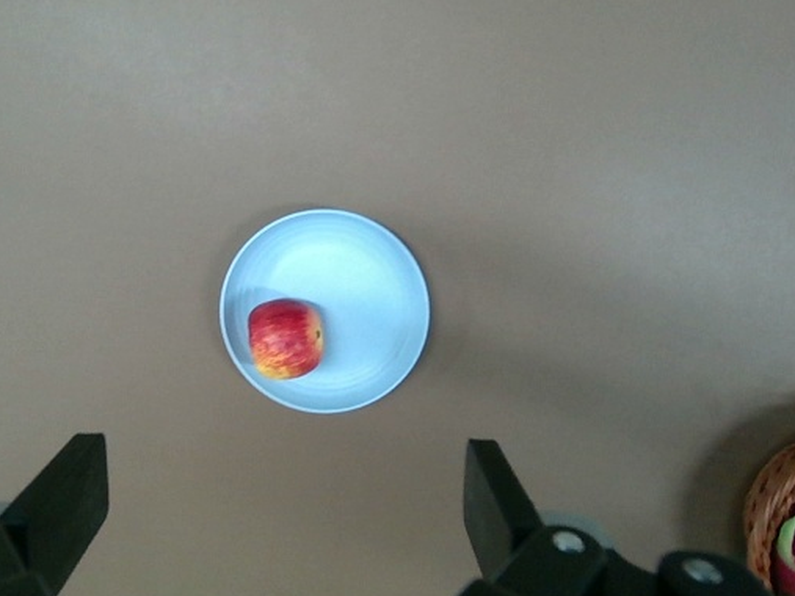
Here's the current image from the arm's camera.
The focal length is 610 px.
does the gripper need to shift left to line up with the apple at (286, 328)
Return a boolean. true
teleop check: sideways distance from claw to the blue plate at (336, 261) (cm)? right: 2.1 cm
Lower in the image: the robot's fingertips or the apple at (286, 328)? the robot's fingertips
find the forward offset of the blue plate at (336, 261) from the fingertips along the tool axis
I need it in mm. 430 mm
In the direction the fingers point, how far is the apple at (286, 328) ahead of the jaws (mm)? 374 mm
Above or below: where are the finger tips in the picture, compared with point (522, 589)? above
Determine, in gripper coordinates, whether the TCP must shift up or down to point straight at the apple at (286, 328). down
